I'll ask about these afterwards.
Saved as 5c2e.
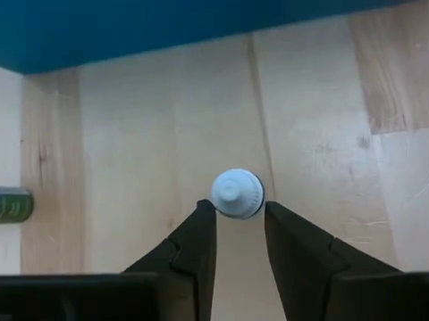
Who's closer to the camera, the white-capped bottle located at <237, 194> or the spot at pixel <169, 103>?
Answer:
The white-capped bottle located at <237, 194>
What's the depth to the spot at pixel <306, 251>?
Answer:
0.068 meters
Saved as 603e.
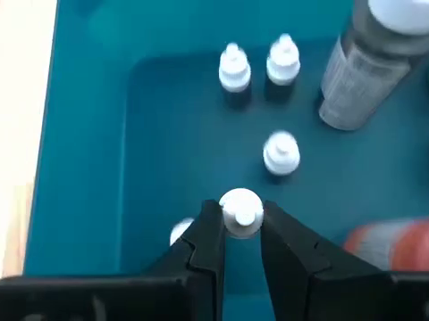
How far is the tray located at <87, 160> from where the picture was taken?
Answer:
0.154 meters
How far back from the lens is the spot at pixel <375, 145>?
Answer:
0.171 meters
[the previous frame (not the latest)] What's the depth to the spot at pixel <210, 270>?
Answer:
0.081 meters
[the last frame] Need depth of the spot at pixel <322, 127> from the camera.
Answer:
0.178 meters
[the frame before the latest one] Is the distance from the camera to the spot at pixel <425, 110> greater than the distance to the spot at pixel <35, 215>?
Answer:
Nope
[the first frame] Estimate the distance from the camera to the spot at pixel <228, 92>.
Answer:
0.140 meters
